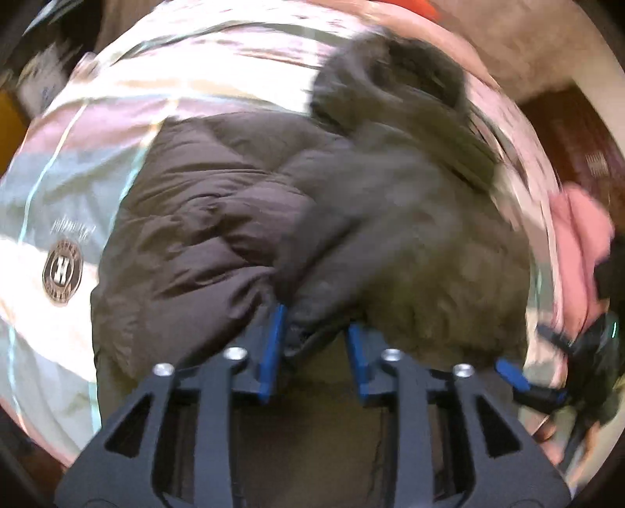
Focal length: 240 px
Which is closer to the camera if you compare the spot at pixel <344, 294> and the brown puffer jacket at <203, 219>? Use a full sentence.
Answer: Measured from the camera, the closer of the spot at pixel <344, 294> and the brown puffer jacket at <203, 219> is the spot at pixel <344, 294>.
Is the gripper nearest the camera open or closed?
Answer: The gripper is open, with a gap between its two jaws.
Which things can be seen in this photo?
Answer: In view are a dark puffer jacket, patterned bedding, a gripper at the bottom edge, another dark and blue device held at the right, and some pink fabric.
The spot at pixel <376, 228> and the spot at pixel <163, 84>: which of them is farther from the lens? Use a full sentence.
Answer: Ranking the spot at pixel <376, 228> and the spot at pixel <163, 84> by depth, the farther comes out as the spot at pixel <163, 84>.
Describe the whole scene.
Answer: A dark, quilted jacket lies spread over pale, multicoloured bedding with stripes and a round dark logo. A dark gripper with blue inner tips reaches in from the bottom edge, and a hand and a similar dark and blue device are visible at the right. Pink fabric lies near the right edge.
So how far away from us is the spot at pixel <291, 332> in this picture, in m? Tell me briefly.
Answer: The depth of the spot at pixel <291, 332> is 0.104 meters.
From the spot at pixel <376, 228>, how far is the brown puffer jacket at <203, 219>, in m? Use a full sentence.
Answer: The spot at pixel <376, 228> and the brown puffer jacket at <203, 219> sit about 0.102 meters from each other.
